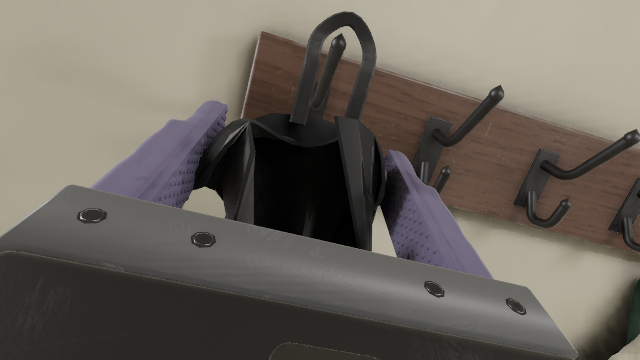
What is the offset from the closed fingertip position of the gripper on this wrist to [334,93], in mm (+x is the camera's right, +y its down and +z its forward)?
(20, -54, 94)

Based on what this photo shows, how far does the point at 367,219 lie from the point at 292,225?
39mm

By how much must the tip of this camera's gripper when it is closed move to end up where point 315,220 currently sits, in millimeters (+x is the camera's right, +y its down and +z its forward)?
(6, 39, -7)

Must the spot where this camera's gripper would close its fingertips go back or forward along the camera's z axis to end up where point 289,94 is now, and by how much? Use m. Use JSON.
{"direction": "forward", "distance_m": 0.092}

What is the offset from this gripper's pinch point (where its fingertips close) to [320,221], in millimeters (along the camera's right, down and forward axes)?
(8, 40, -4)

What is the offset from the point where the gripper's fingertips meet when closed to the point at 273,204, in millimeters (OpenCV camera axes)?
(-18, 32, 8)

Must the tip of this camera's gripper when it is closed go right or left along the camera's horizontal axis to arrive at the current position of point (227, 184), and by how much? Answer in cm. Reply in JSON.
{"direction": "left", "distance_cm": 3.0}

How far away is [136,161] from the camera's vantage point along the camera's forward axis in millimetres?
103

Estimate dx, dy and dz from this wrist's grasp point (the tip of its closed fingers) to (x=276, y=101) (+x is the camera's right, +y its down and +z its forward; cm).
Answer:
(-2.8, -4.7, 9.3)

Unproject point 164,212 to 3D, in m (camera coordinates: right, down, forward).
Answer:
(-0.032, 0.007, 0.070)

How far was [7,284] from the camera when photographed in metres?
0.047

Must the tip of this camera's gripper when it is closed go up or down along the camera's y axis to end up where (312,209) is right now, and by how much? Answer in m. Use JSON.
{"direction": "down", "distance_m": 0.033}

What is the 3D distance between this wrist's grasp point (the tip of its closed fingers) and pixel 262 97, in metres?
0.110

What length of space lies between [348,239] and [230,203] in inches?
2.88

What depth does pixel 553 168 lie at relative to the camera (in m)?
0.296

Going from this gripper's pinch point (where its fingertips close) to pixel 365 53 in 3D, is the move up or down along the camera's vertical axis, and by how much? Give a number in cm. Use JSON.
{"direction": "up", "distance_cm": 5.5}

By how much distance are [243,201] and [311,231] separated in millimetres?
73

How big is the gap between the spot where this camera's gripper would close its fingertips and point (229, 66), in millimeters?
144

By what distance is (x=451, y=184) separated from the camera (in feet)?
1.024

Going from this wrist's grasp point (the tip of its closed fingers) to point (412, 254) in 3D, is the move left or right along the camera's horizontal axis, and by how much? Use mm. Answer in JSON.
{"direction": "right", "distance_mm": 43}
